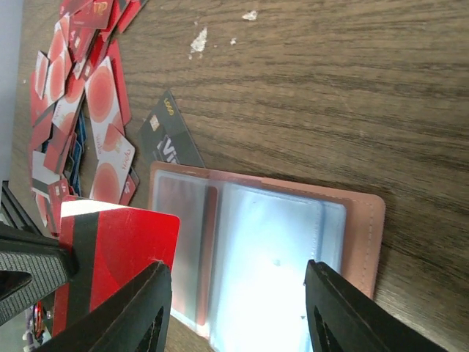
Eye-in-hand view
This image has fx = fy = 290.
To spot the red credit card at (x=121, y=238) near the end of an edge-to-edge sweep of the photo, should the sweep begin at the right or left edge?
right

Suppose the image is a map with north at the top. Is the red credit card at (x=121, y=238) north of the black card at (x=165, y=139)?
no

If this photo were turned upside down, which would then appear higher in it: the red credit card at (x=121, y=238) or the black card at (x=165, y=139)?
the red credit card

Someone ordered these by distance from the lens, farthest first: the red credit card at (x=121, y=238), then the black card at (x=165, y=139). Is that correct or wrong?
wrong

